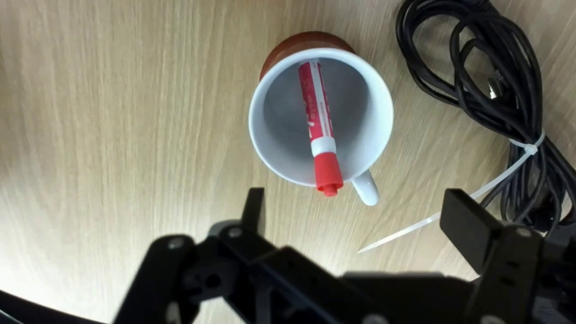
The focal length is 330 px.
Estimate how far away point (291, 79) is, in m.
0.280
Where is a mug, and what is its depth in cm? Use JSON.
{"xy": [358, 97], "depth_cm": 26.4}
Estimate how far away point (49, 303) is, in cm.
42.1
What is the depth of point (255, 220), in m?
0.127
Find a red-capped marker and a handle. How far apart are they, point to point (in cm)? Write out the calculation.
Red-capped marker: pixel (322, 143), depth ~ 22.4 cm
Handle: pixel (366, 189), depth ~ 23.8 cm
Difference across the image ~ 4.6 cm
Depth difference = 23.8 - 22.4 = 1.4 cm
Distance = sqrt(difference across the image**2 + depth difference**2) = sqrt(4.6**2 + 1.4**2) = 4.8 cm
